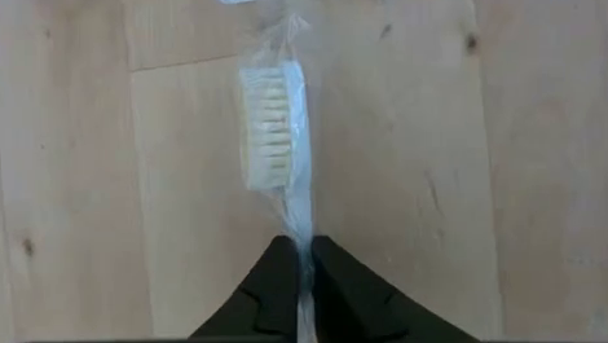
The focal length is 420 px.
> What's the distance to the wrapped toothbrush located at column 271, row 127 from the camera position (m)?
Maybe 0.100 m.
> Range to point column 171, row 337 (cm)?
It's roughly 10.5 cm from the lens.
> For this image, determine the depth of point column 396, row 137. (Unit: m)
Its depth is about 0.098 m.
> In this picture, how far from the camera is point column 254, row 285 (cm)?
7.6 cm, roughly.
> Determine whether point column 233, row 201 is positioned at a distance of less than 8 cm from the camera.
no
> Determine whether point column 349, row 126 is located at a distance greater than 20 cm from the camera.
no
